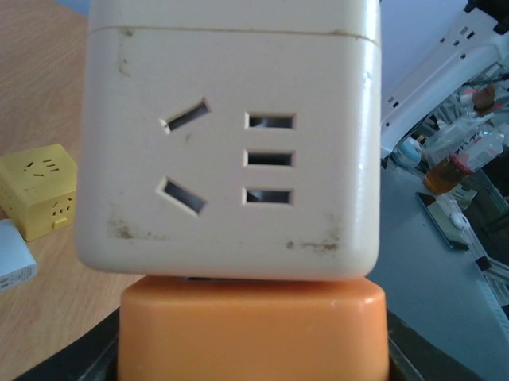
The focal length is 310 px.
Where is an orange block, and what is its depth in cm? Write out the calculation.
Location: (188, 329)
Edge pixels: (120, 329), (386, 329)
Apparent size = 386 - 120 = 266 px
Physical size ≈ 5.6 cm
Distance from the camera = focal length · physical size / apparent size = 310 · 5.6 / 266 = 6.5 cm
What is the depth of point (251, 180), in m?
0.062
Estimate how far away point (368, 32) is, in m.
0.064
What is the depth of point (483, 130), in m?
0.853
